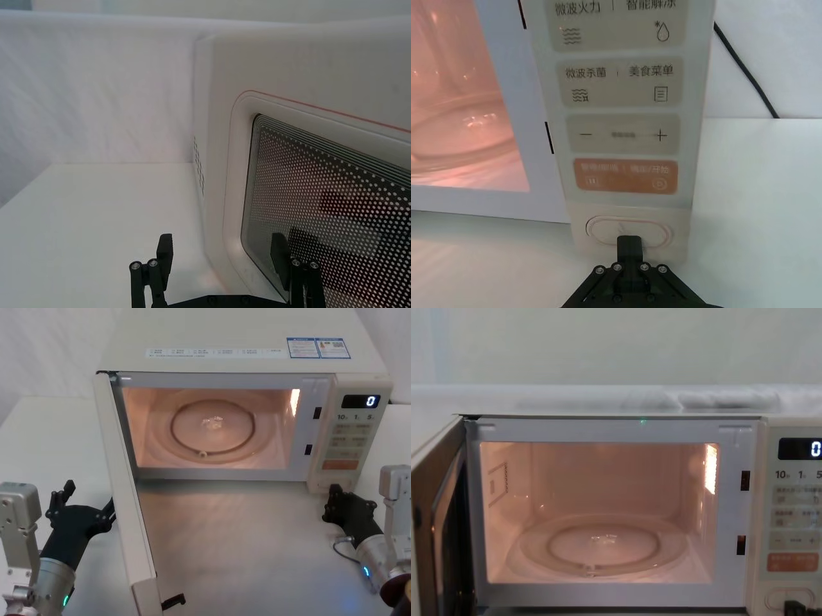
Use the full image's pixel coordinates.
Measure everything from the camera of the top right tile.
The orange rectangular button at (625, 176) and the control panel at (623, 96) sit about 1.9 inches from each other.
Comparing the control panel at (623, 96) and the orange rectangular button at (625, 176), the smaller distance from the camera belongs to the control panel.
At its longest, the orange rectangular button at (625, 176) measures roughly 2.4 inches.
